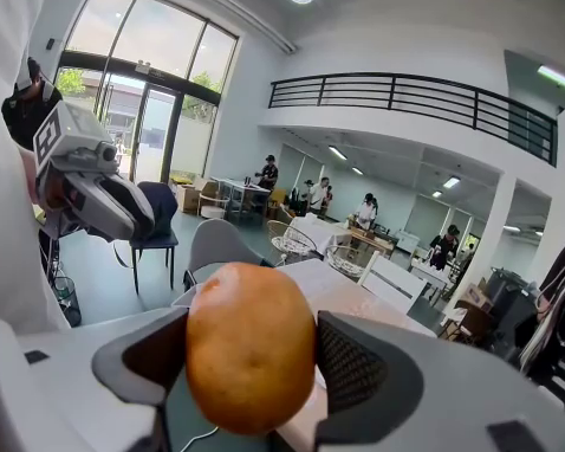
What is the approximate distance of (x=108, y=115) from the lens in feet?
6.783

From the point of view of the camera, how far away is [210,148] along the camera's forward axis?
150.63 inches

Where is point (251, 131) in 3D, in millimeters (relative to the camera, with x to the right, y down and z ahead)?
(-773, -2475, 4302)

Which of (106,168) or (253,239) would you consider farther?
(253,239)

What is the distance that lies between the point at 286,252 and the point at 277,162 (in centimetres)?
421.8

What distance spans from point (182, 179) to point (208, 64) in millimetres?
2780

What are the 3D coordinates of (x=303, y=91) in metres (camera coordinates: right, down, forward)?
(0.565, -3.146, 3.647)

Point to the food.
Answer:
(248,362)

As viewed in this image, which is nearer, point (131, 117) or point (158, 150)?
point (131, 117)

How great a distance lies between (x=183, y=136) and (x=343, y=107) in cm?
346.6

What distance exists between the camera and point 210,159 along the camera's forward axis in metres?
3.857

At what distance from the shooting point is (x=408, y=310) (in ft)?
2.902

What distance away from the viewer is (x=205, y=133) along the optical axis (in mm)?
3728

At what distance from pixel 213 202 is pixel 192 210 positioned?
1.511 feet

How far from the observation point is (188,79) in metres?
2.851

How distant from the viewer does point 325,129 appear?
11.566ft

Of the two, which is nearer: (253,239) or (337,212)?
(253,239)

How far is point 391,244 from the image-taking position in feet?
12.342
